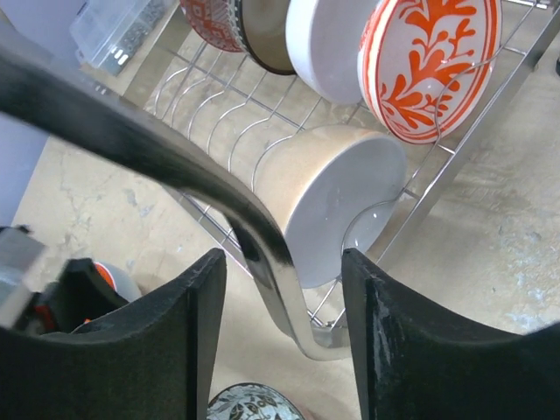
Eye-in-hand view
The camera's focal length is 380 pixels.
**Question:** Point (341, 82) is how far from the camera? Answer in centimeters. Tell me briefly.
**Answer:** Point (341, 82) has a depth from the camera of 27.3cm.

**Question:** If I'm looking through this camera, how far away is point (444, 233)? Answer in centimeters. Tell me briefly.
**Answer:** Point (444, 233) lies at roughly 29.9cm from the camera.

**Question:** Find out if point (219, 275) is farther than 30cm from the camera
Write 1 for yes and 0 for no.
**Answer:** 0

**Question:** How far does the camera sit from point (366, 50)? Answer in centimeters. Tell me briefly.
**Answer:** The camera is separated from point (366, 50) by 21.6cm.

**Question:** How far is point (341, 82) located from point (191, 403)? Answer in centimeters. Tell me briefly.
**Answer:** The real-world distance between point (341, 82) and point (191, 403) is approximately 23.7cm.

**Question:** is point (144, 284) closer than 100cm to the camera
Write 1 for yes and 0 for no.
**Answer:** 1

